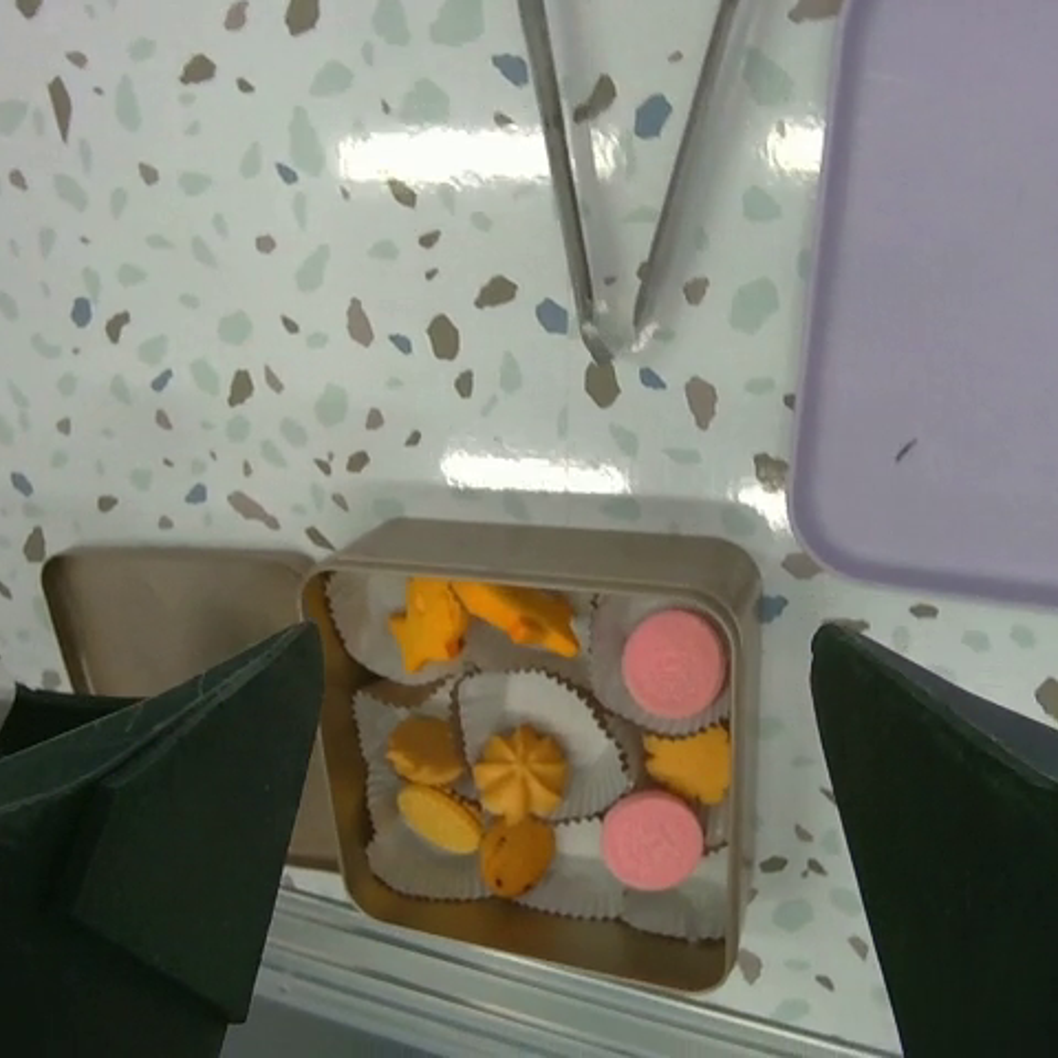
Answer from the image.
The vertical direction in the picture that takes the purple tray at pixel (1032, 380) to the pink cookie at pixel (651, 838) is down.
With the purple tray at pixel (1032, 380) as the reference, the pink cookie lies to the left in the picture.
